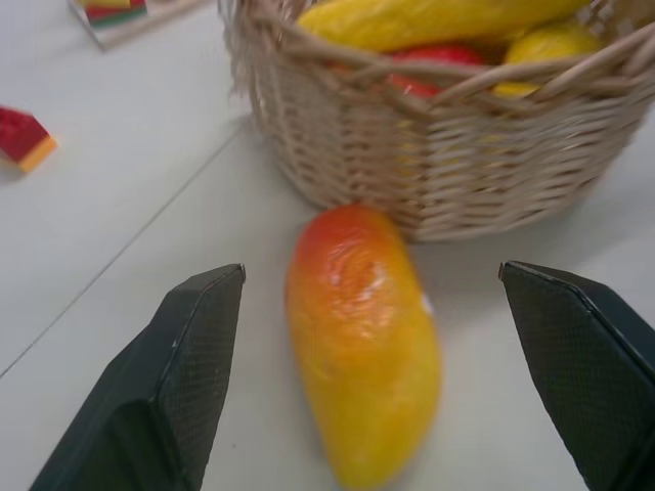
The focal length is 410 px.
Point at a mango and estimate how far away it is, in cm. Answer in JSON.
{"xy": [364, 339], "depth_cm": 14.1}
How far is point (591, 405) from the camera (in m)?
0.069
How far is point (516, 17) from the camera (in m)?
0.198
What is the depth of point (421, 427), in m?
0.137
